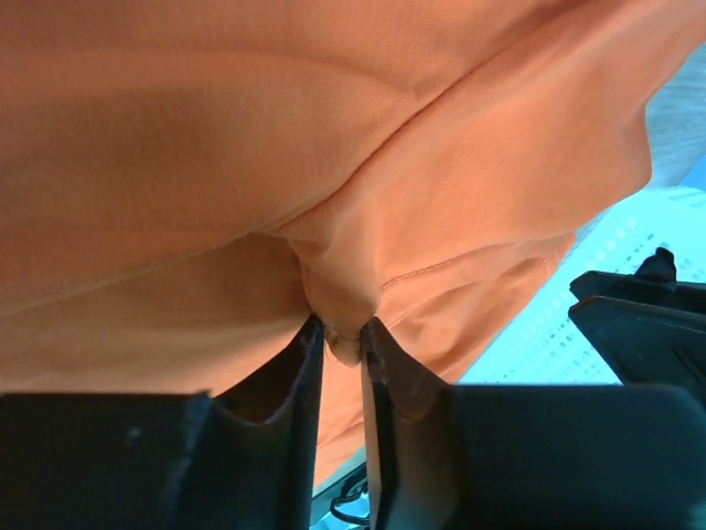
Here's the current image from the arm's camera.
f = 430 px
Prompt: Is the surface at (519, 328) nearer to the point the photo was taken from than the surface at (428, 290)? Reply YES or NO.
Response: NO

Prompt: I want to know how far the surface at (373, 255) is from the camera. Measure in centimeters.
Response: 12.4 cm

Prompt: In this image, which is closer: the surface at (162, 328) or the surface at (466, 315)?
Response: the surface at (162, 328)

